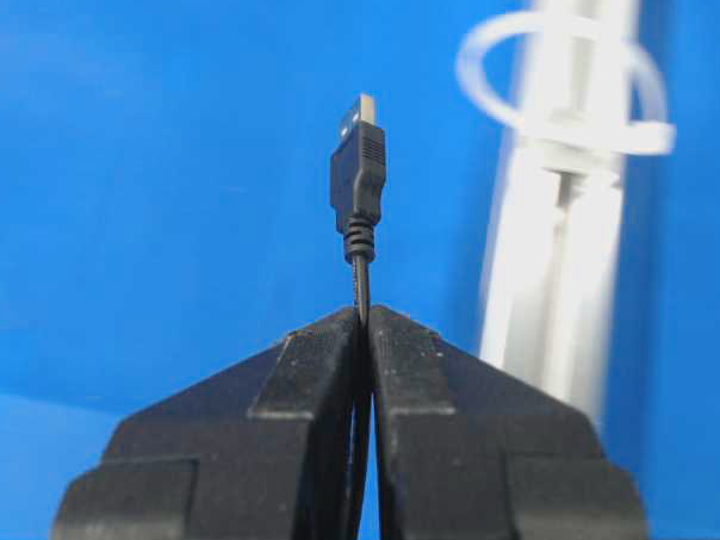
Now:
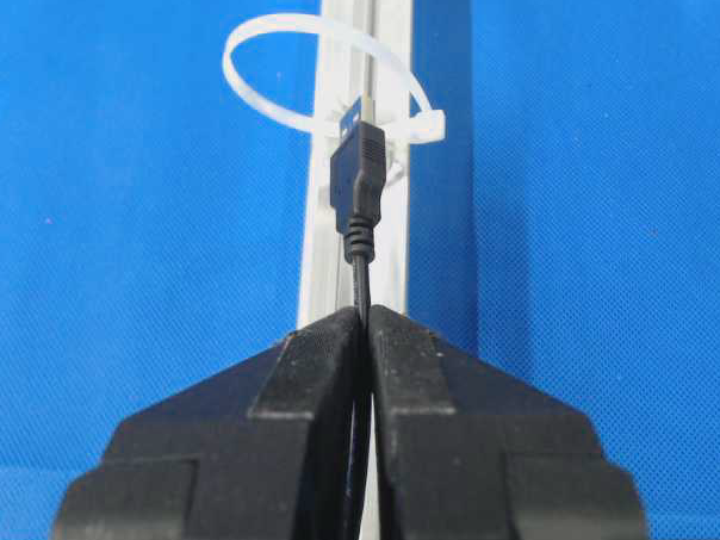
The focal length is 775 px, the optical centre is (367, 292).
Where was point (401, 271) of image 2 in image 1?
[605, 284]
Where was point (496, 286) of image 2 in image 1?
[682, 308]
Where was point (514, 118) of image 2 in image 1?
[709, 137]
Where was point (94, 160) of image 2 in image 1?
[283, 135]
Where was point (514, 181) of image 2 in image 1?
[706, 202]
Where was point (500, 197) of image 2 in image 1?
[690, 217]
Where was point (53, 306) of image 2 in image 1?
[237, 277]
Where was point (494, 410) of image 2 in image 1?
on the gripper
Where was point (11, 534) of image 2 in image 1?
hidden
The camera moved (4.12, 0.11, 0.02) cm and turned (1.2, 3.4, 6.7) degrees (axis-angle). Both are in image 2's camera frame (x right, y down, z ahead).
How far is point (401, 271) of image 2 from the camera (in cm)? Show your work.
Match in image 1: (605, 284)
Lens distortion: small
Corrected for the turn = (605, 284) rotated by (-1.2, -3.4, -6.7) degrees = (554, 276)
Disparity in x = 554 - 401 = 153 px
Pixels from centre = 554 - 367 = 187 px
Depth = (focal length · move right - pixels from centre · move ahead) / disparity = (775 · 4.12 - 187 · 0.02) / 153 = (3193 - 3.74) / 153 = 3189.26 / 153 = 20.8 cm
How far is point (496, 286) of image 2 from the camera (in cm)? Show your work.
Match in image 1: (682, 308)
Lens distortion: small
Corrected for the turn = (682, 308) rotated by (-1.2, -3.4, -6.7) degrees = (630, 290)
Disparity in x = 630 - 496 = 134 px
Pixels from centre = 630 - 367 = 263 px
Depth = (focal length · move right - pixels from centre · move ahead) / disparity = (775 · 4.12 - 263 · 0.02) / 134 = (3193 - 5.26) / 134 = 3187.74 / 134 = 23.8 cm
